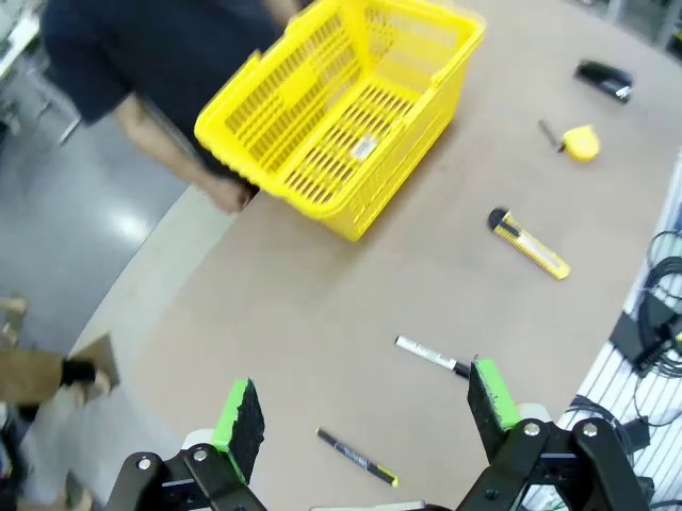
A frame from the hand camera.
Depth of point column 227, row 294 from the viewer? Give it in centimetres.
about 60.2 centimetres

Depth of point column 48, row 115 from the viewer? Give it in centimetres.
about 273.5 centimetres

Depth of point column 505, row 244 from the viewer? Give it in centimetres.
about 52.4 centimetres

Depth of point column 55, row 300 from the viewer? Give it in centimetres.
about 192.8 centimetres

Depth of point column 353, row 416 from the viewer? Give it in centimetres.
about 49.8 centimetres

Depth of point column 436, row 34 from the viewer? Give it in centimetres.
about 48.8 centimetres

